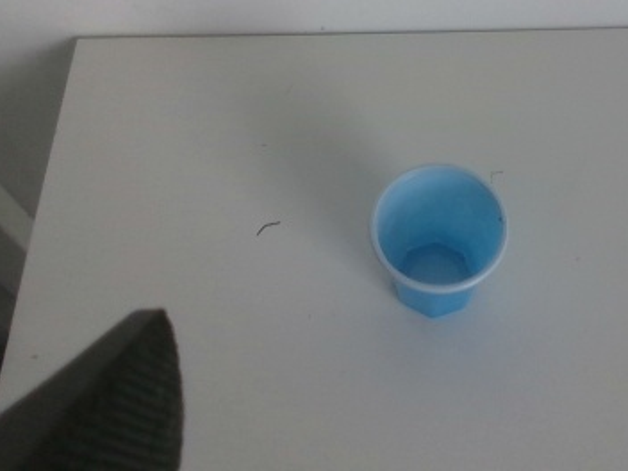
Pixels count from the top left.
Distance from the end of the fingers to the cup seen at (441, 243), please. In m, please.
0.368 meters away.
